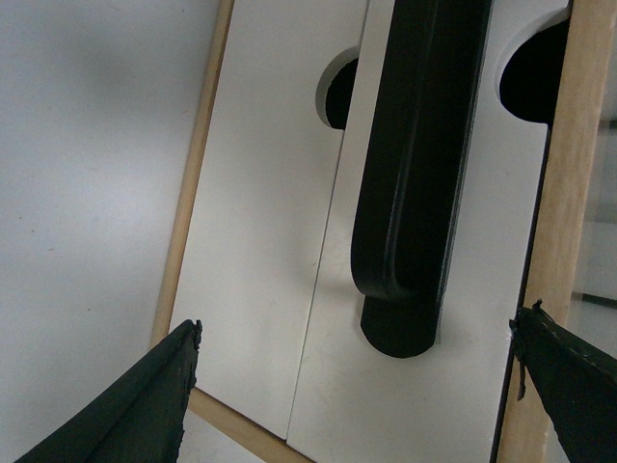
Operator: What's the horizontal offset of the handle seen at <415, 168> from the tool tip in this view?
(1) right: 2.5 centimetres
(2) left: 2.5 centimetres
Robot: (1)
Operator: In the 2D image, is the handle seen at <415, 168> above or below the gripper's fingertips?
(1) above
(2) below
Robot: (1)
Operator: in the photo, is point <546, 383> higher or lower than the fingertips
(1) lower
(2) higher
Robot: (1)
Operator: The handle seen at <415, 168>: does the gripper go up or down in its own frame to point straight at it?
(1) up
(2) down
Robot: (1)
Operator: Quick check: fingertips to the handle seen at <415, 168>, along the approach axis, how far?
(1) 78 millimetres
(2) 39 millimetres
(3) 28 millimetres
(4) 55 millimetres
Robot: (2)
